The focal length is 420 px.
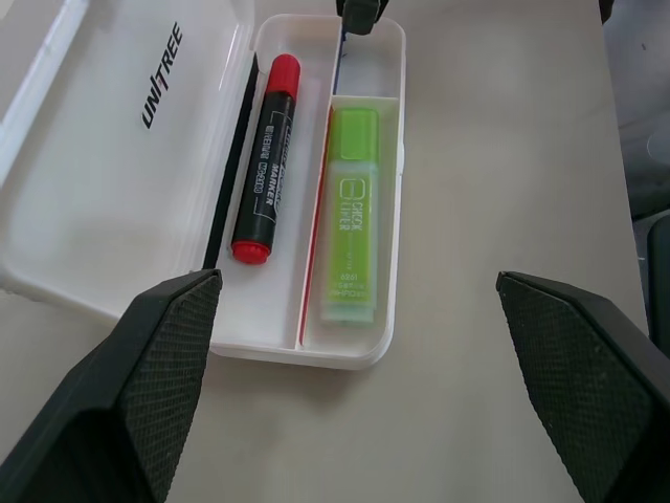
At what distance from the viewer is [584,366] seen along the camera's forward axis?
6.9 centimetres

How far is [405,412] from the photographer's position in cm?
16.9

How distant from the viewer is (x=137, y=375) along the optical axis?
6.0cm

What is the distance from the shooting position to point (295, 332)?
180 millimetres

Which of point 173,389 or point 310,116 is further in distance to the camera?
point 310,116

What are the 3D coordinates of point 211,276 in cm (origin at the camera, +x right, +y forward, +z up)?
(-3.0, 10.0, -0.5)

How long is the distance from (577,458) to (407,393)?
0.104m

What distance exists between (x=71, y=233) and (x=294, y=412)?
10.9 cm

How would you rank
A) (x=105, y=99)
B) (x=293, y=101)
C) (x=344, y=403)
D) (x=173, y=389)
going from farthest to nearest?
(x=293, y=101) → (x=344, y=403) → (x=105, y=99) → (x=173, y=389)

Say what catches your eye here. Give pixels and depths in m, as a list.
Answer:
- red marker [267, 157]: 0.200 m

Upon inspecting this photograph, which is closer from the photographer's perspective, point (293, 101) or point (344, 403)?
point (344, 403)

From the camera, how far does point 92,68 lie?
0.418 feet

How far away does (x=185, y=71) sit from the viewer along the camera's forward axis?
0.600 ft

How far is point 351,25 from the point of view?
20.3 cm

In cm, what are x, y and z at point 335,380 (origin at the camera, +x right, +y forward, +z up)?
(0.0, 17.7, -5.5)

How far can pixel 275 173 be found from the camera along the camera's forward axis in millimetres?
199

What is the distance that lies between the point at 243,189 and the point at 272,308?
0.061 meters

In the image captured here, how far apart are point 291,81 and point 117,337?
190mm
